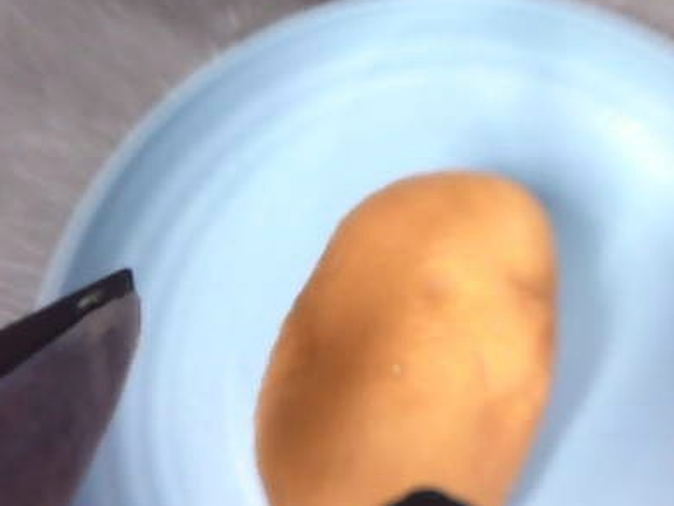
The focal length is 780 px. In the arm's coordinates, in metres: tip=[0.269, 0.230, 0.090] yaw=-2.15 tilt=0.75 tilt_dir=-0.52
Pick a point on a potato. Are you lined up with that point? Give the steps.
Potato: at (419, 351)
Where the gripper would land, going straight down: (418, 312)
Error right in the image ≈ 0.000 m
Error up in the image ≈ -0.008 m
Image right, in the arm's axes = (cos(yaw), sin(yaw)) = (cos(-2.15), sin(-2.15)) = (-0.547, -0.837)
Image up, in the arm's axes = (-sin(yaw), cos(yaw)) = (0.837, -0.547)
Move = error right · image right + error up · image up = 0.000 · (-0.547, -0.837) + (-0.008) · (0.837, -0.547) = (-0.007, 0.004) m
New position = tip + move = (0.269, 0.230) + (-0.007, 0.004) = (0.262, 0.234) m
Distance to move = √((-0.007)² + 0.004²) = 0.008 m
Lined up (within 0.02 m)? 0.008 < 0.02, so yes
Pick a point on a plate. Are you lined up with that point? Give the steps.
Plate: at (661, 163)
Where the gripper would land, going straight down: (418, 312)
Error right in the image ≈ 0.064 m
Error up in the image ≈ 0.048 m
Image right, in the arm's axes = (cos(yaw), sin(yaw)) = (cos(-2.15), sin(-2.15)) = (-0.547, -0.837)
Image up, in the arm's axes = (-sin(yaw), cos(yaw)) = (0.837, -0.547)
Move = error right · image right + error up · image up = 0.064 · (-0.547, -0.837) + 0.048 · (0.837, -0.547) = (0.005, -0.080) m
New position = tip + move = (0.269, 0.230) + (0.005, -0.080) = (0.274, 0.150) m
Distance to move = √(0.005² + (-0.080)²) = 0.080 m
Lined up (within 0.02 m)? 0.080 ≥ 0.02, so no
